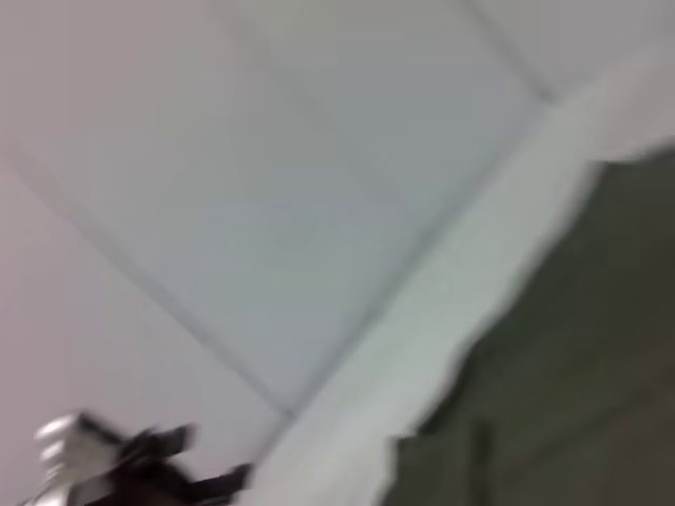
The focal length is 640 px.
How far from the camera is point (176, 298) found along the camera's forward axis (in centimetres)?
92.2

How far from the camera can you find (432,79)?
117.4 cm

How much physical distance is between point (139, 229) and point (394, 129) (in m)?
0.47

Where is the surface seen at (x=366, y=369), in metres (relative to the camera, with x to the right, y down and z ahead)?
(0.031, 0.159, 0.885)

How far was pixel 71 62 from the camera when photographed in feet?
3.00

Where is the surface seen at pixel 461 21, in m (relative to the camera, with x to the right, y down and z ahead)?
(0.222, -0.443, 1.222)

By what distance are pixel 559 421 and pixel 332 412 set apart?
0.46 m

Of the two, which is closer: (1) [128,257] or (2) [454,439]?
(2) [454,439]

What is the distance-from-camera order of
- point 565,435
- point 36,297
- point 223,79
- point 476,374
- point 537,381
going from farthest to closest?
point 223,79
point 36,297
point 476,374
point 537,381
point 565,435

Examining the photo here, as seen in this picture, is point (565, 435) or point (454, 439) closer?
point (565, 435)

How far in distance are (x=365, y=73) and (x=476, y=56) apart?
24.7 centimetres

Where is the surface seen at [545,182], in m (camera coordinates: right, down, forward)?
(0.292, -0.105, 0.931)

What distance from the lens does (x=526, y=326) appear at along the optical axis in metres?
0.59

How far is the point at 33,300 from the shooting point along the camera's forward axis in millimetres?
847

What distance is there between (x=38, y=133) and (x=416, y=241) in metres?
0.60

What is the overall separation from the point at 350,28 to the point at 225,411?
67.4 centimetres

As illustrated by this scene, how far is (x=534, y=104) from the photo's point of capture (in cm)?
126.0

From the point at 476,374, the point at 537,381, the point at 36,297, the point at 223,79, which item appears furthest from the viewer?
the point at 223,79

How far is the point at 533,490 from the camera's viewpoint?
1.335 ft

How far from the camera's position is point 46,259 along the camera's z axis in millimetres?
862

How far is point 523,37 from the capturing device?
1232mm

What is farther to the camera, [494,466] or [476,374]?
[476,374]

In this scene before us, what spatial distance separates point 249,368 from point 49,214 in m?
0.35
